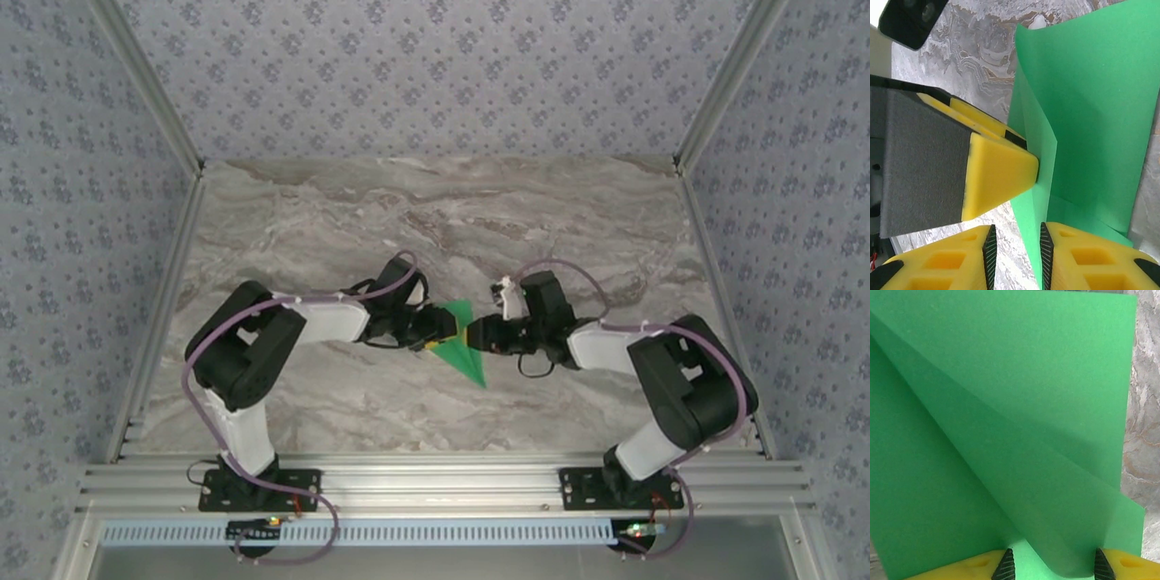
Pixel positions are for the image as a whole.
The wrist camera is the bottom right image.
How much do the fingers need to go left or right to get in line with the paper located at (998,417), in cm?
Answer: left: 1.5
